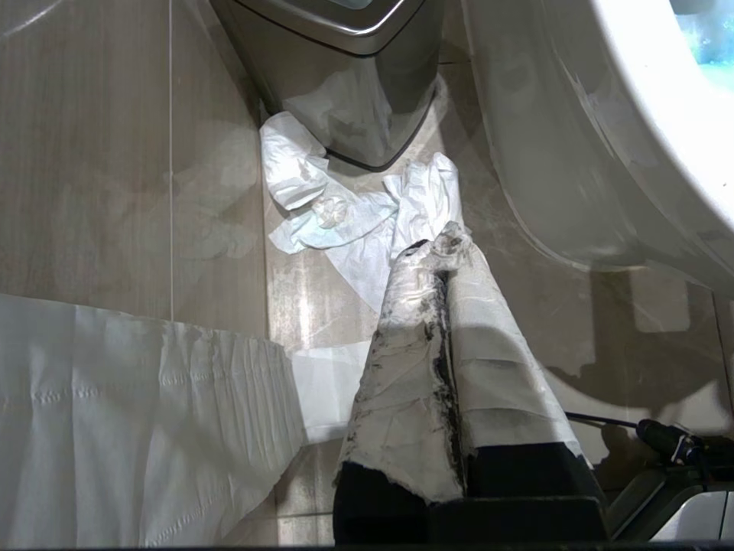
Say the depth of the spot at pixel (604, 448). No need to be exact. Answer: About 65 cm from the camera.
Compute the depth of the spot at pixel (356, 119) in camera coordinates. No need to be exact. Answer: Somewhere near 55 cm.
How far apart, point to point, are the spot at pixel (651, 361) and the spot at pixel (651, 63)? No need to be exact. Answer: Just about 58 cm.
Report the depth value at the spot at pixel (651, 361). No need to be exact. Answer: 66 cm from the camera.
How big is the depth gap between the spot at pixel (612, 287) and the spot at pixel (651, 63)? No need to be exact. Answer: 48 cm behind.
